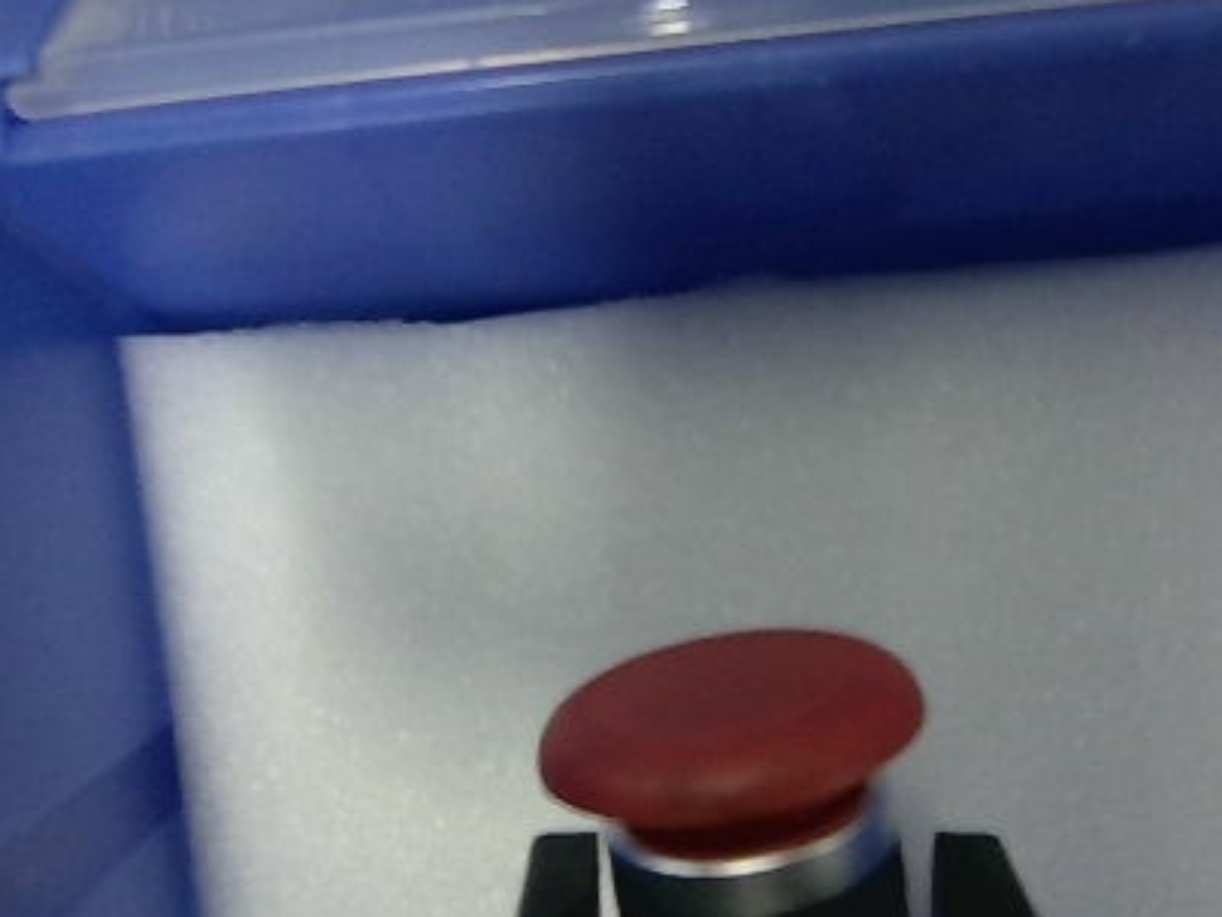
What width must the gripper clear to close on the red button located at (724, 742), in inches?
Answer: About 1.4 inches.
